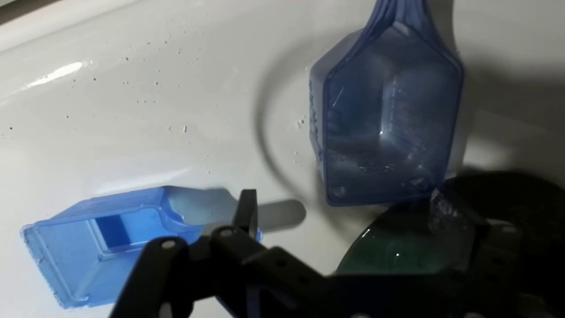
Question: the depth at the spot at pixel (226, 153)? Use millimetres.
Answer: About 223 millimetres from the camera.

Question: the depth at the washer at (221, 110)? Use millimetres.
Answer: About 212 millimetres from the camera.

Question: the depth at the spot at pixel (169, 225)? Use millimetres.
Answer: About 190 millimetres from the camera.

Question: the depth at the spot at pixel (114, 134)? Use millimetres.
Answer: About 211 millimetres from the camera.

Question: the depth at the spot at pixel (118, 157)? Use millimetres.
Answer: About 217 millimetres from the camera.

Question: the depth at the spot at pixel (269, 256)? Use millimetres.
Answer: About 95 millimetres from the camera.

